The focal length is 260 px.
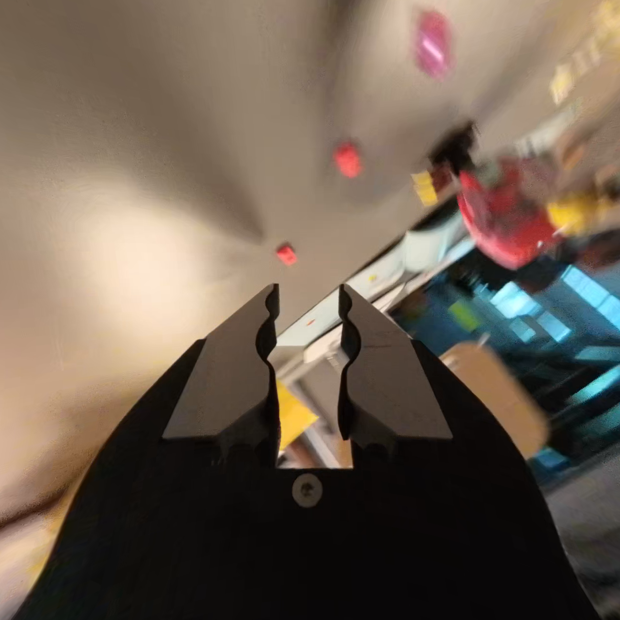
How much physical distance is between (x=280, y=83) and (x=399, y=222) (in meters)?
0.178

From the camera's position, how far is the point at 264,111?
0.088 meters

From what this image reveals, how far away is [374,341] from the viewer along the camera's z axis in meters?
0.093

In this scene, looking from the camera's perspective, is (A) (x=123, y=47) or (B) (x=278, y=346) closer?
(A) (x=123, y=47)

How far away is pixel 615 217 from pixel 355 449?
0.438 meters

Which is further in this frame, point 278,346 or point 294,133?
point 278,346

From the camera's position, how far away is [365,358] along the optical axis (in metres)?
0.086

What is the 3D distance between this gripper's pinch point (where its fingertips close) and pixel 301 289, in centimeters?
7.9

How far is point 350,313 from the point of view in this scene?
109 millimetres

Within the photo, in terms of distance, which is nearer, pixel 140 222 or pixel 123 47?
pixel 123 47

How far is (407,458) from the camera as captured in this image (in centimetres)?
6.1

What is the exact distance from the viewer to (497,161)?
156 millimetres

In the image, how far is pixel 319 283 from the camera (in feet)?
0.806

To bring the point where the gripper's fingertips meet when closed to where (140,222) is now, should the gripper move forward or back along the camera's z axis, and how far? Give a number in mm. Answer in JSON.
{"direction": "back", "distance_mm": 59}

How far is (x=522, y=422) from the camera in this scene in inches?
18.29

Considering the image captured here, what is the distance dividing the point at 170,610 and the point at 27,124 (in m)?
0.099

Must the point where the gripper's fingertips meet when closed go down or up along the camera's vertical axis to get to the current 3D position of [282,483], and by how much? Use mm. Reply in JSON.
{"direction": "down", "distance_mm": 48}

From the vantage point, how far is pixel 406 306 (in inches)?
123.08

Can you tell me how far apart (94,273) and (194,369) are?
60 mm

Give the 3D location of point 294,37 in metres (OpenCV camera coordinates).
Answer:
(-0.005, -0.079, 0.075)

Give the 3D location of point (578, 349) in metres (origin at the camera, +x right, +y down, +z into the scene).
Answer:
(4.640, 0.678, 4.495)

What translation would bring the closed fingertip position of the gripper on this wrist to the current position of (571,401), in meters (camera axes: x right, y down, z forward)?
(3.620, 1.277, 3.449)

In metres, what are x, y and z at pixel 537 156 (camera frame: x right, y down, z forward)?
(0.133, -0.090, 0.152)

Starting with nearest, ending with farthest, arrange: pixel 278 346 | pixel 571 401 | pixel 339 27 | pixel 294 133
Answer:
pixel 339 27
pixel 294 133
pixel 278 346
pixel 571 401

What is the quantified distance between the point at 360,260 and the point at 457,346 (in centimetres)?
31.9

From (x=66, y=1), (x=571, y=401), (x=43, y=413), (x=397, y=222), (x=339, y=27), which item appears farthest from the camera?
(x=571, y=401)
